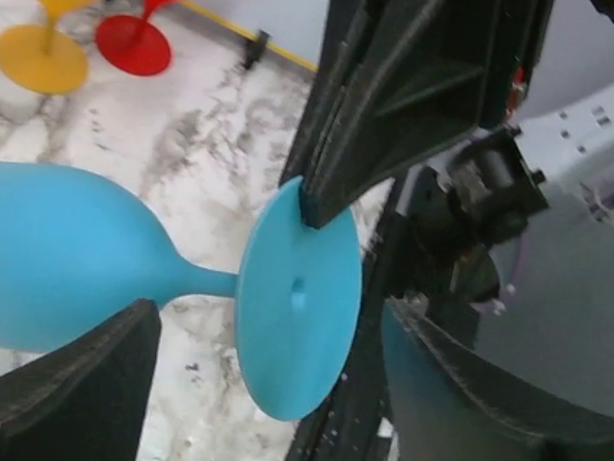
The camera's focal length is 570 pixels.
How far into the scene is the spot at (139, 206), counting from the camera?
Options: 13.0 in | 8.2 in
8.2 in
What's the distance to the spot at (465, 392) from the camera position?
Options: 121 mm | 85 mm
85 mm
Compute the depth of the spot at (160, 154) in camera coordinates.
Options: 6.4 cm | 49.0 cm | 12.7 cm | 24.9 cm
49.0 cm
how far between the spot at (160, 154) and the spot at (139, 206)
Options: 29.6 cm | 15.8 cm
29.6 cm
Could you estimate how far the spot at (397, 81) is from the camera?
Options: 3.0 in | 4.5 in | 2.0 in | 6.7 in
6.7 in
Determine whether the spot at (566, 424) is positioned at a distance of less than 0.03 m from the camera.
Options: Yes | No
No
